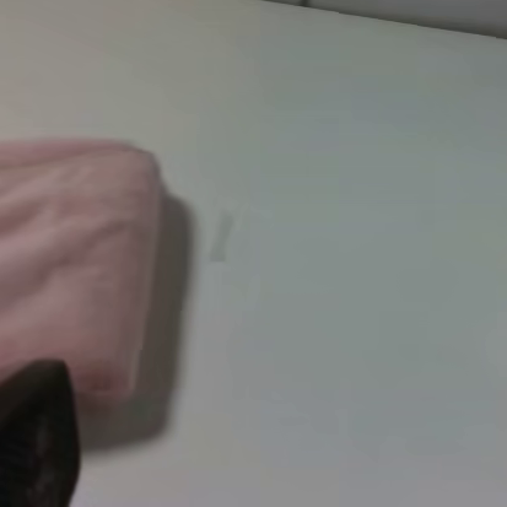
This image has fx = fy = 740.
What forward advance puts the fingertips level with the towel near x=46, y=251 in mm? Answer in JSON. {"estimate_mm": 238}
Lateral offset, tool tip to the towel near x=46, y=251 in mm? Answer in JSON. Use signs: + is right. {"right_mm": -148}
